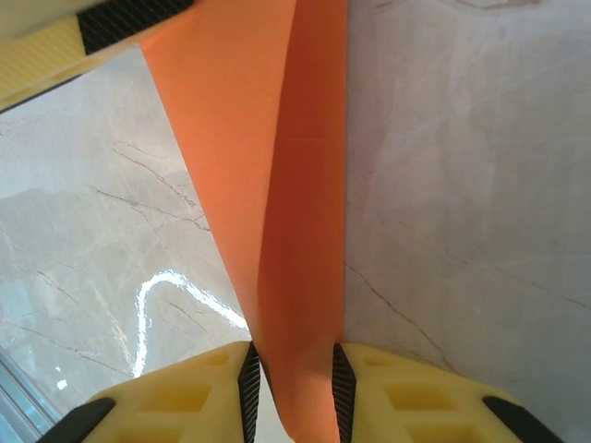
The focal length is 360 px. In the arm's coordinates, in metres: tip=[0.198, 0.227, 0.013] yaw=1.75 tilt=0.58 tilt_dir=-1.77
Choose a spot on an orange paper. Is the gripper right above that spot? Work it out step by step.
Orange paper: pixel (249, 73)
Going straight down, the gripper lands at: (298, 358)
Error right in the picture ≈ -0.011 m
Error up in the picture ≈ 0.069 m
Picture right, in the arm's axes = (cos(yaw), sin(yaw)) = (cos(1.75), sin(1.75)) = (-0.178, 0.984)
Picture up, in the arm's axes = (-sin(yaw), cos(yaw)) = (-0.984, -0.178)
Move = error right * picture right + error up * picture up = -0.011 * (-0.178, 0.984) + 0.069 * (-0.984, -0.178) = (-0.066, -0.023) m
Goal = tip + move = (0.198, 0.227) + (-0.066, -0.023) = (0.132, 0.204) m
Length of the move = sqrt((-0.066)^2 + (-0.023)^2) = 0.070 m
Lined up (within 0.02 m)? 0.070 >= 0.02, so no
